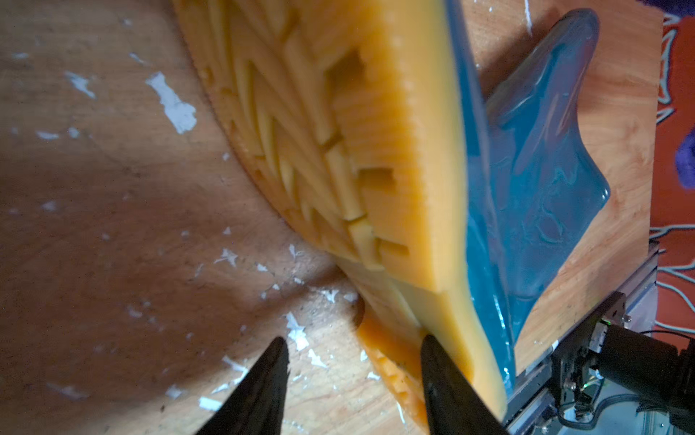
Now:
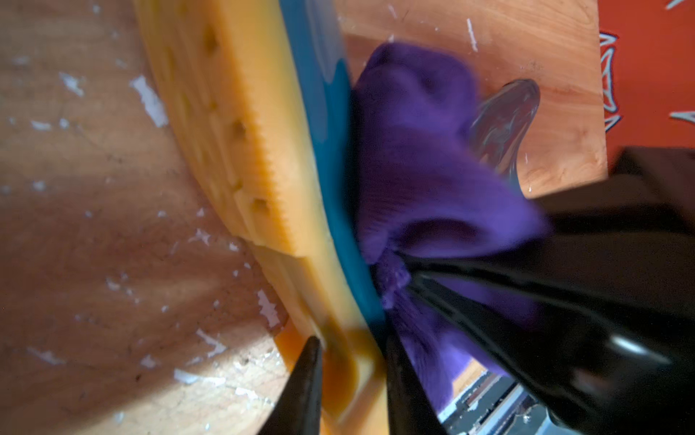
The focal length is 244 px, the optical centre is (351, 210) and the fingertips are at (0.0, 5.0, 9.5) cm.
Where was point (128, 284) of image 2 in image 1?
[151, 311]
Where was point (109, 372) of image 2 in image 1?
[133, 403]
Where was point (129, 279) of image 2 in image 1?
[151, 306]
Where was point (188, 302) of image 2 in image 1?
[215, 327]
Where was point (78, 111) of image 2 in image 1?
[89, 117]
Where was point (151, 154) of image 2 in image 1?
[173, 165]
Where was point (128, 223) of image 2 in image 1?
[149, 245]
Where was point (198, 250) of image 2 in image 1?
[224, 271]
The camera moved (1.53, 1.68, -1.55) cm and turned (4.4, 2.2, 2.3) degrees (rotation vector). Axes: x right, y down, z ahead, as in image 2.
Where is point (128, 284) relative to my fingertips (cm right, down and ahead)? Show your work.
Match in image 1: (151, 311)
Lens distortion: small
Corrected for the turn = (151, 311) rotated by (-4.4, -2.2, -2.3) degrees = (132, 346)
Disparity in y = 346 - 284 = 62 px
Pixels from centre = 346 - 210 = 136 px
Depth = (focal length × move down - pixels from centre × move ahead) / disparity = (244 × 1.68 - 136 × (-1.55)) / 62 = (409.92 - (-210.8)) / 62 = 620.72 / 62 = 10.0 cm
Right of the camera ≈ -9.2 cm
Down from the camera ≈ 2.8 cm
Offset = (right, down, depth) - fingertips = (-9.2, 2.8, 10.0) - (0.0, 5.0, 9.5) = (-9.2, -2.2, 0.5) cm
Would the fingertips close on that exact spot? no
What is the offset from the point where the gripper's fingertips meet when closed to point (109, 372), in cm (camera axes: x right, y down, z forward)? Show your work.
Match in image 1: (133, 403)
Lens distortion: small
Corrected for the turn = (133, 403) rotated by (-4.4, -2.2, -2.3) degrees = (108, 454)
Disparity in y = 454 - 372 = 82 px
Pixels from centre = 454 - 210 = 244 px
Depth = (focal length × move down - pixels from centre × move ahead) / disparity = (244 × 1.68 - 244 × (-1.55)) / 82 = (409.92 - (-378.2)) / 82 = 788.12 / 82 = 9.6 cm
Right of the camera ≈ -9.6 cm
Down from the camera ≈ 6.0 cm
Offset = (right, down, depth) - fingertips = (-9.6, 6.0, 9.6) - (0.0, 5.0, 9.5) = (-9.6, 1.0, 0.1) cm
Would the fingertips close on that exact spot? no
